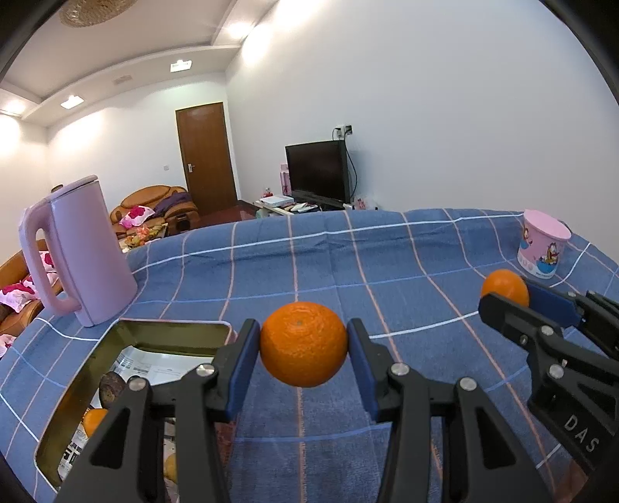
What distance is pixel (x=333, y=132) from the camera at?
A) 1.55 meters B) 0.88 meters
A) 1.55 meters
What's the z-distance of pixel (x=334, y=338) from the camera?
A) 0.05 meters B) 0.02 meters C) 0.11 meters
C) 0.11 meters
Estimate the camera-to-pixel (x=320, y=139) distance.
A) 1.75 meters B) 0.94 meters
A) 1.75 meters
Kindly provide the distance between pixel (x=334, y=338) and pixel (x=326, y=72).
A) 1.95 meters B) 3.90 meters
A) 1.95 meters
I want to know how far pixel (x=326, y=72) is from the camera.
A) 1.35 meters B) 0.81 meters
A) 1.35 meters
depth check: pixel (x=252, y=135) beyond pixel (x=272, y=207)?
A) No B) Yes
B) Yes
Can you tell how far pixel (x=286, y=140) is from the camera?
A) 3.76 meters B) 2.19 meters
B) 2.19 meters
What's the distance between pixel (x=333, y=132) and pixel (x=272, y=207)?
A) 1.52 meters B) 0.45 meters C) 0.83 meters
C) 0.83 meters
